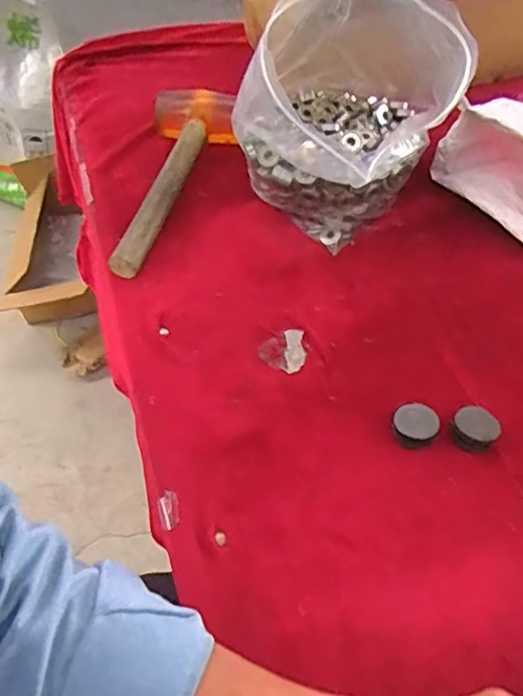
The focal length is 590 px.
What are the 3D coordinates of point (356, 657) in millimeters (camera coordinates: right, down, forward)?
(59, 192, 369)

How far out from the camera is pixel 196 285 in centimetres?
55.7

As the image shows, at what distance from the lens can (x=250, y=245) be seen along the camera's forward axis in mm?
596

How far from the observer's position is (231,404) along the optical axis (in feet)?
1.60

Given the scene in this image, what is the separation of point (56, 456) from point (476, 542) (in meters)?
1.02

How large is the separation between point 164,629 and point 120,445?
97.1cm

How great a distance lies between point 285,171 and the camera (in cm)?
56.5

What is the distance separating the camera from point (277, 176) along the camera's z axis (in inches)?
22.55

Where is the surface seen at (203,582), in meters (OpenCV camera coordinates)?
(-0.039, 0.157, 0.392)

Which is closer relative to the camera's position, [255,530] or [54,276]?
[255,530]

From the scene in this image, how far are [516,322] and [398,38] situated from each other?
27.8 cm

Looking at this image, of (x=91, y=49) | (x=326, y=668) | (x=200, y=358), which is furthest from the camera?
(x=91, y=49)

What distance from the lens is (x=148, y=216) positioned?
23.42 inches

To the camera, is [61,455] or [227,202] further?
[61,455]

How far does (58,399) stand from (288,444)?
982 millimetres

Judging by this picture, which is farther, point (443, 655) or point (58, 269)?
point (58, 269)

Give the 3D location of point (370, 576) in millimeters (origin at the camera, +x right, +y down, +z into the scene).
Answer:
(72, 152, 397)

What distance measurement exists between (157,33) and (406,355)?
65.9 cm

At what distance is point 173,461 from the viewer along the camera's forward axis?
44.9 centimetres

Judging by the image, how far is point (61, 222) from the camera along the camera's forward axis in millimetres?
1532

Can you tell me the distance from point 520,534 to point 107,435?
985 millimetres

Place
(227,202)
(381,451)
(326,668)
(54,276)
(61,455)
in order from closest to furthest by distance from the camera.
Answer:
(326,668) → (381,451) → (227,202) → (61,455) → (54,276)

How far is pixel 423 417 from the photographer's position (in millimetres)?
454
